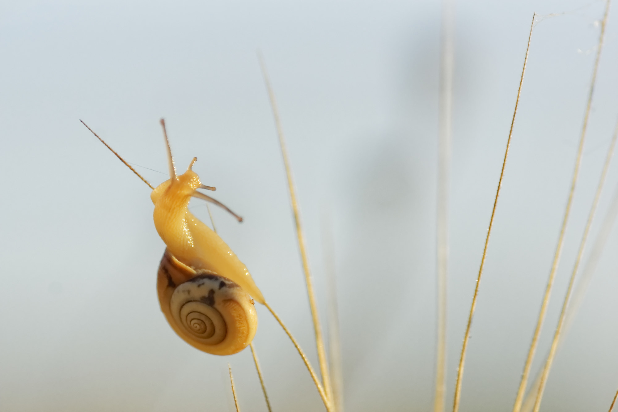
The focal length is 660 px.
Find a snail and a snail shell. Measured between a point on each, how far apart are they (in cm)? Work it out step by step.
Snail: pixel (199, 269), depth ≈ 7.4 cm
Snail shell: pixel (205, 307), depth ≈ 7.0 cm
Gap across the image ≈ 0.4 cm
Depth gap = 7.4 − 7.0 = 0.4 cm
Distance = √(gap across the image² + depth gap²) = √(0.4² + 0.4²) = 0.6 cm
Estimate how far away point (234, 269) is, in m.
0.074
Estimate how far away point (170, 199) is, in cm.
7.6
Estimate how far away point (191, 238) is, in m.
0.077
